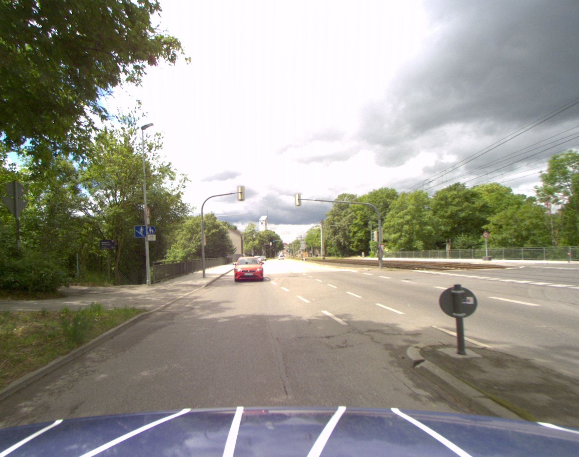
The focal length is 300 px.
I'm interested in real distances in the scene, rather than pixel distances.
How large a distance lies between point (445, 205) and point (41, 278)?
65372 millimetres

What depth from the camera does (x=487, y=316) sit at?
8.87 metres

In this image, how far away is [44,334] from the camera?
496cm

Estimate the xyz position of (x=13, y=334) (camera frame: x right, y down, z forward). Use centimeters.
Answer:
(-488, 184, 445)

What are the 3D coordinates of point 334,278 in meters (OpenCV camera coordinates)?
(3.22, 3.84, 23.69)

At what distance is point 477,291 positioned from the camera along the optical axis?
13.8m

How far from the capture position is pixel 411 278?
20243 mm

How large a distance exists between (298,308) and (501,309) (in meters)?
5.91

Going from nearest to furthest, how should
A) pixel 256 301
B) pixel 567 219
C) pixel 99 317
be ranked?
1. pixel 99 317
2. pixel 256 301
3. pixel 567 219

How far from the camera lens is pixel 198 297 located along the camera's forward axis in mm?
11388

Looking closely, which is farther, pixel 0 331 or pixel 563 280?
pixel 563 280

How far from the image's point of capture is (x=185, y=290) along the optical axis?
45.1 ft

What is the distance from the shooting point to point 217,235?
4956cm

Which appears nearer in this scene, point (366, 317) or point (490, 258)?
point (366, 317)

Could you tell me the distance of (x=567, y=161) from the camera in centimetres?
3082

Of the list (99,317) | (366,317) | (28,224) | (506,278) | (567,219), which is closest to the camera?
(99,317)

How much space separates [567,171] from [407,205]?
3218 centimetres

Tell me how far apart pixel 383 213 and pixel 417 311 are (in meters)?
71.5

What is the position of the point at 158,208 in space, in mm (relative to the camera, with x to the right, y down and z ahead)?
(-8492, -1301, 18473)

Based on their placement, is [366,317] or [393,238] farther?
[393,238]

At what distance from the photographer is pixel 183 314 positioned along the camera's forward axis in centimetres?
817

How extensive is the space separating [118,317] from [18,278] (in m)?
4.76

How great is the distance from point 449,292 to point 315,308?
6.91m
